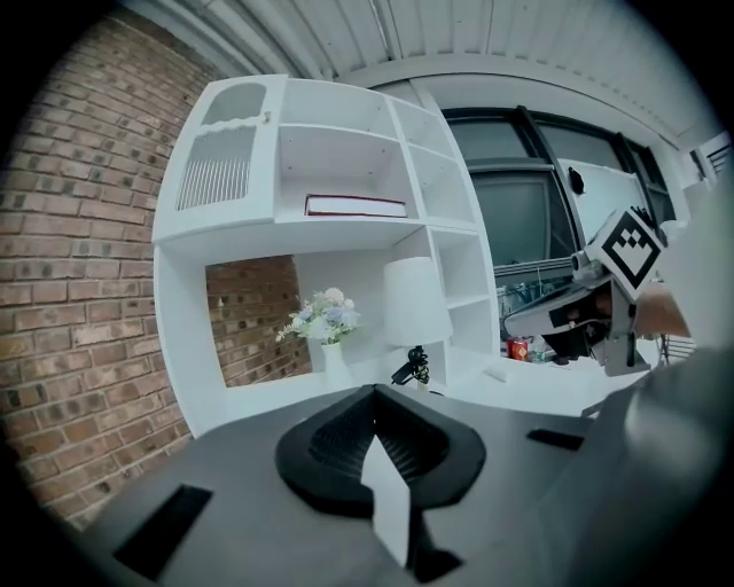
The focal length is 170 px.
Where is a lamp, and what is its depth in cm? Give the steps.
Location: (414, 302)
Endpoints: (385, 326), (448, 316)
Size in pixels = sqrt((448 - 385)^2 + (326 - 316)^2) = 64 px
Physical size ≈ 13.3 cm
Distance from the camera = focal length * physical size / size in pixels = 170 * 13.3 / 64 = 35.3 cm
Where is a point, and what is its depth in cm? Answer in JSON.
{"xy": [373, 391], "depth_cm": 9.9}
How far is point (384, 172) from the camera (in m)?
0.577
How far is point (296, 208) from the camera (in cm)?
56.4
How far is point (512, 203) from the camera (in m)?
1.065
